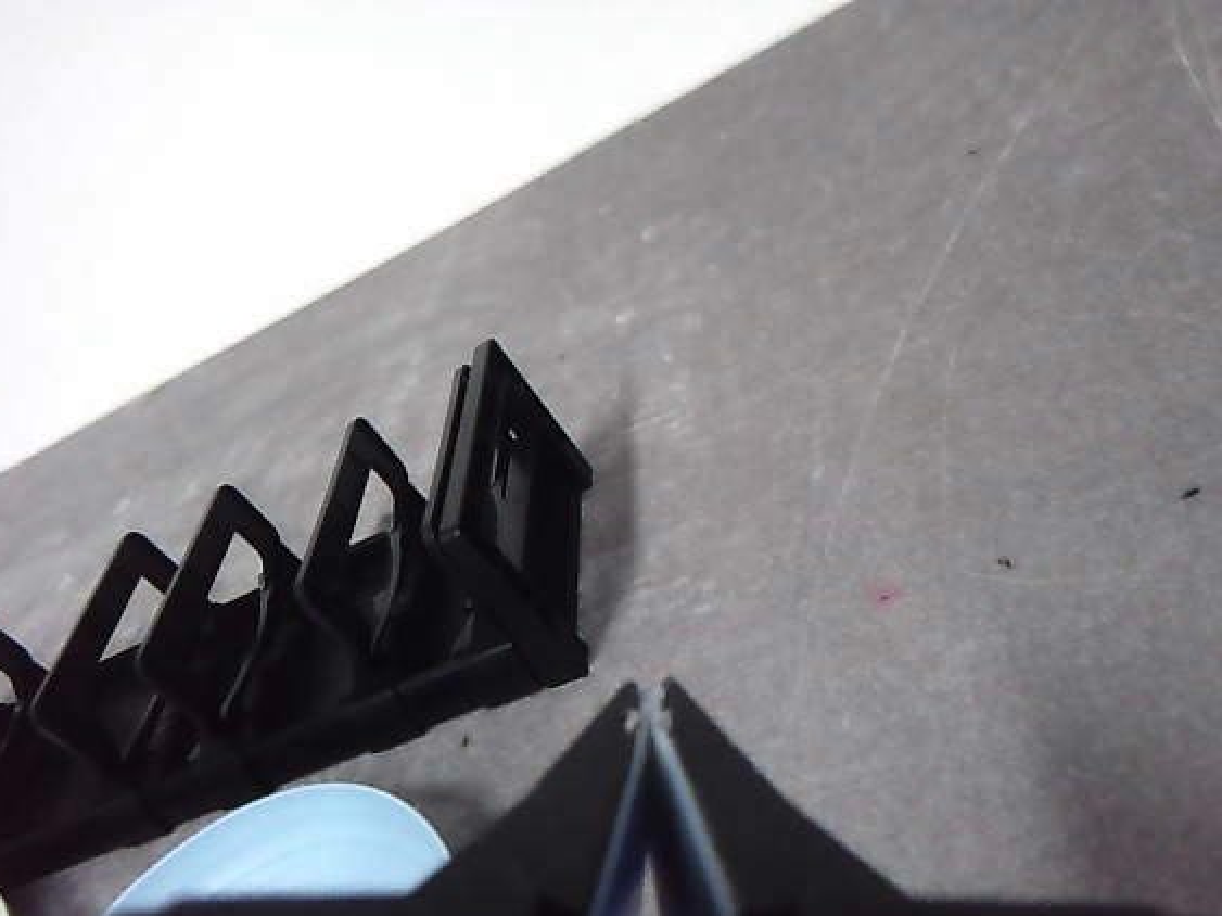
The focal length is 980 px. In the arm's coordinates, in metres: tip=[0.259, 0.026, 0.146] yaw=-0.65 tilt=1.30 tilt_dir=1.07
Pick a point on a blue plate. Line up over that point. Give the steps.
Blue plate: pixel (296, 847)
Where the gripper would land: below the picture
Error right in the picture ≈ -0.201 m
Error up in the picture ≈ 0.107 m
Picture right, in the arm's axes = (cos(yaw), sin(yaw)) = (cos(-0.65), sin(-0.65)) = (0.796, -0.605)
Picture up, in the arm's axes = (-sin(yaw), cos(yaw)) = (0.605, 0.796)
Move = error right · picture right + error up · picture up = -0.201 · (0.796, -0.605) + 0.107 · (0.605, 0.796) = (-0.095, 0.207) m
New position = tip + move = (0.259, 0.026) + (-0.095, 0.207) = (0.164, 0.233) m
Length of the move = √((-0.095)² + 0.207²) = 0.228 m
Lined up before moving (within 0.02 m)? 0.228 ≥ 0.02, so no
